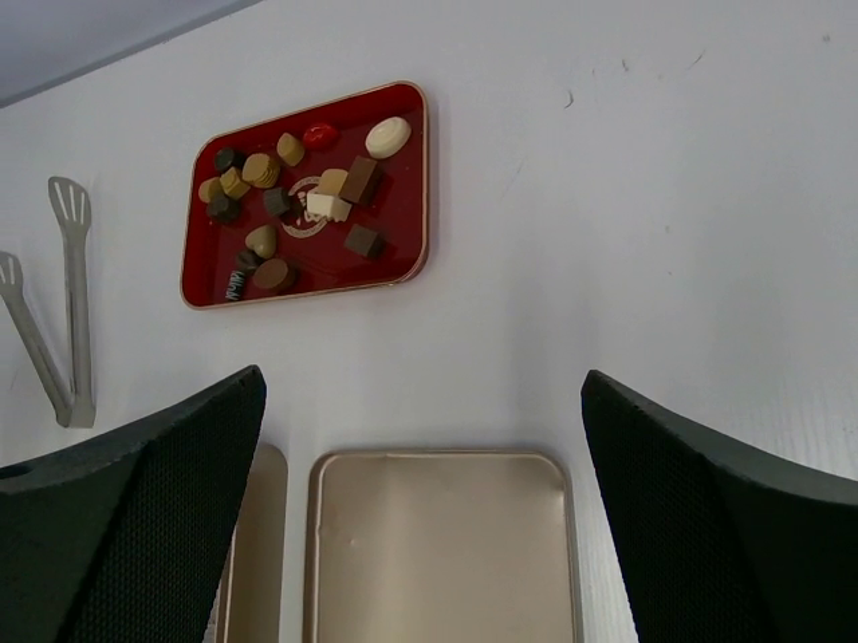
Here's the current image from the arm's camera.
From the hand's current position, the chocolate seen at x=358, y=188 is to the left.
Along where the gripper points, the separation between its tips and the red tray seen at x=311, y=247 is 244 mm.
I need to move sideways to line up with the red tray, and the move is 97 mm left.
